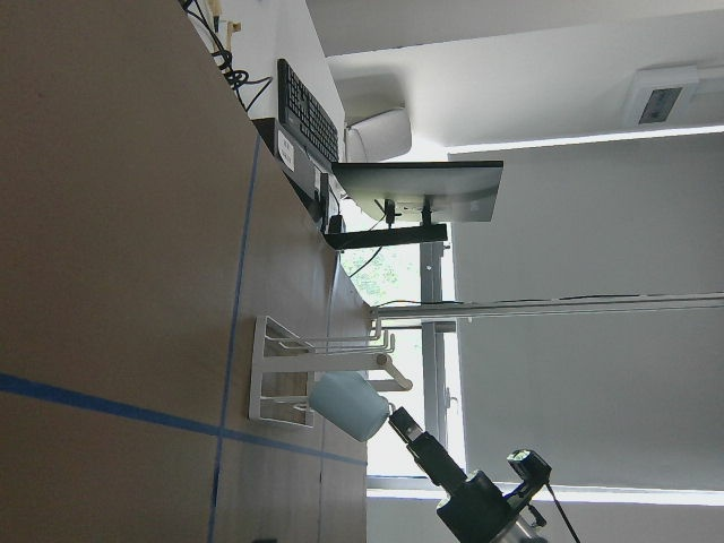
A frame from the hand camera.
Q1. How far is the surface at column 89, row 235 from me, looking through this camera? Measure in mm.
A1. 396 millimeters

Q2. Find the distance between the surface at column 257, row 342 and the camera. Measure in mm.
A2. 682 millimeters

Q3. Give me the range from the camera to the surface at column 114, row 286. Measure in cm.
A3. 42 centimeters

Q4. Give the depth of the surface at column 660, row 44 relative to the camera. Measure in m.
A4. 2.16 meters

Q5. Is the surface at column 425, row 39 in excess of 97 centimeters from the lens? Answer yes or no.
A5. Yes

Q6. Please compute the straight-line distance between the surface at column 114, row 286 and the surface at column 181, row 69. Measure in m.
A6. 0.25 meters

